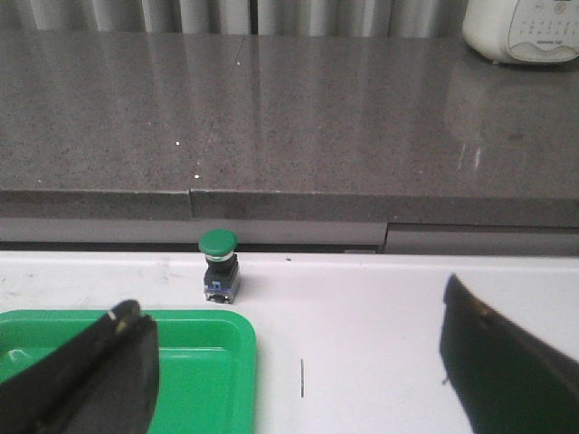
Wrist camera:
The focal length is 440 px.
Hey, which is nearer the camera, pixel (61, 115) or pixel (347, 70)?
pixel (61, 115)
How far off is pixel (84, 266) from whoever took this picture (centimetres)?
52.4
Please determine whether pixel (379, 363) is closer to the camera than pixel (560, 79). Reply YES or NO.
YES
I'm trying to figure out if pixel (145, 312) or pixel (384, 120) is closer to the camera. Which?
pixel (145, 312)
I want to know how far pixel (347, 70) is from pixel (84, 266). Give it in centimetres.
55.4
Let me check the distance from pixel (384, 120) to pixel (61, 115). Give it in centimetres.
45.9
How far from pixel (379, 363) is pixel (145, 312) (centimetres)?
22.9
